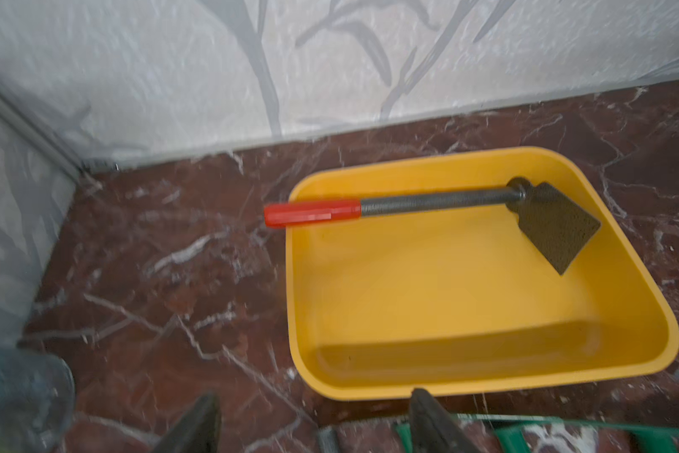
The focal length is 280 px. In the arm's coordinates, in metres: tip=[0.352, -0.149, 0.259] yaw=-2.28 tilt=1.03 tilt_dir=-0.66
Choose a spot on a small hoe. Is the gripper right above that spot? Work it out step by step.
Small hoe: at (432, 204)
Where the gripper would land: (332, 423)
Error right in the picture: about 0.132 m
Error up in the picture: about 0.216 m
Picture right, in the arm's axes = (cos(yaw), sin(yaw)) = (cos(-2.28), sin(-2.28)) = (-0.651, -0.759)
Picture up, in the arm's axes = (-sin(yaw), cos(yaw)) = (0.759, -0.651)
Move = error right * picture right + error up * picture up = 0.132 * (-0.651, -0.759) + 0.216 * (0.759, -0.651) = (0.078, -0.241) m
New position = tip + move = (0.352, -0.149) + (0.078, -0.241) = (0.430, -0.390) m
Distance to move = sqrt(0.078^2 + (-0.241)^2) = 0.253 m
Lined up (within 0.02 m)? 0.253 >= 0.02, so no
